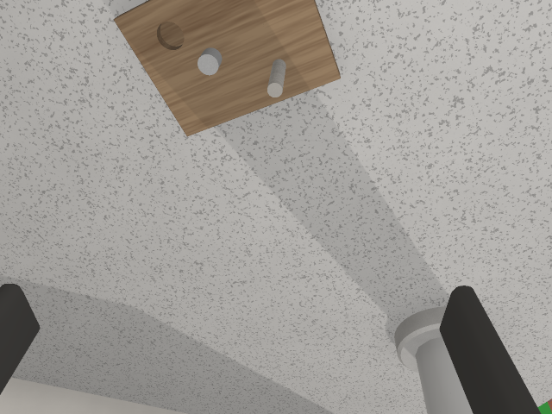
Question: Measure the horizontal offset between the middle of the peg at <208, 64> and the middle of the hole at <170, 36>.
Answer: Around 25 millimeters

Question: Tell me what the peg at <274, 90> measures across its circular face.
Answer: Around 8 millimeters

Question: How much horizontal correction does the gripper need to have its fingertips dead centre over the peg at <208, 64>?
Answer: Around 40 millimeters

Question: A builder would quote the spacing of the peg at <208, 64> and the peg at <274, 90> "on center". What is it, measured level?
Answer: Around 39 millimeters

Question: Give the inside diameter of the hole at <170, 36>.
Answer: Around 15 millimeters

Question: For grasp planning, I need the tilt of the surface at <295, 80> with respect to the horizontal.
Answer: Around 0°

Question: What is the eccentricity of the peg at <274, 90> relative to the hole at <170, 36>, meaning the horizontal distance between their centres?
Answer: Around 63 millimeters

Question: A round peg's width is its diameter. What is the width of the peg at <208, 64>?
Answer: Around 12 millimeters

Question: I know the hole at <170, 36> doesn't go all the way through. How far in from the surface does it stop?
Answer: Around 7 millimeters

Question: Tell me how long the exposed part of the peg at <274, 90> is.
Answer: Around 35 millimeters

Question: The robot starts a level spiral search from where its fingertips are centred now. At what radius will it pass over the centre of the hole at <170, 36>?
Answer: Around 64 millimeters

